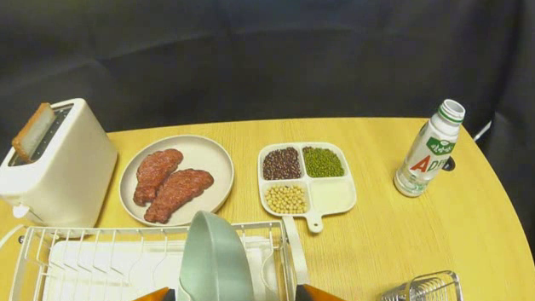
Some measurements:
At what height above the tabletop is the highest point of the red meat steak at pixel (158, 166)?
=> It reaches 0.9 inches.
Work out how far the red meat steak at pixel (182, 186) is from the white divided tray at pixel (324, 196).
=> Close to 8.7 inches.
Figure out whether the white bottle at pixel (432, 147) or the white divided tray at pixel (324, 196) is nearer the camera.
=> Going with the white bottle.
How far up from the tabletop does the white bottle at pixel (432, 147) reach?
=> I'd say 7.5 inches.
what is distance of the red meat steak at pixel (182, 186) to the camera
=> Estimated at 17.1 inches.
